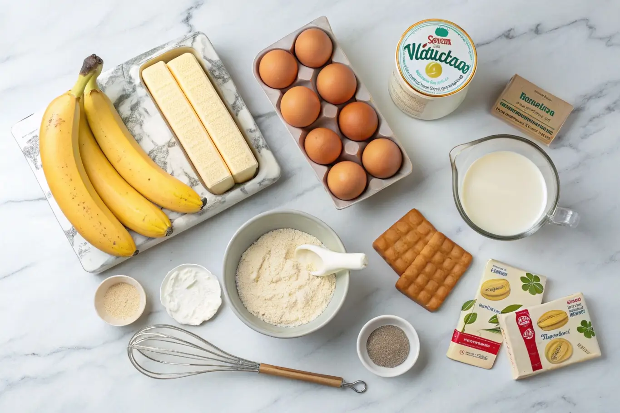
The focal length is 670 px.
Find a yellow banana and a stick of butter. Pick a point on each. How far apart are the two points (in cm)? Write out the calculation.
Yellow banana: pixel (74, 171), depth ≈ 70.9 cm
Stick of butter: pixel (188, 128), depth ≈ 73.3 cm
Difference in the image plane ≈ 12.5 cm
Depth difference = 73.3 - 70.9 = 2.4 cm
Distance = sqrt(difference in the image plane^2 + depth difference^2) = sqrt(12.5^2 + 2.4^2) = 12.7 cm
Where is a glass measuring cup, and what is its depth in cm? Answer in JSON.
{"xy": [533, 154], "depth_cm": 74.0}
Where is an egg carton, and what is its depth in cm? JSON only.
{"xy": [331, 115], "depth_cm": 73.2}
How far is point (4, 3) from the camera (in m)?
0.80
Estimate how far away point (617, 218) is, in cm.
78.3
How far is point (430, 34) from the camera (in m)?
0.71
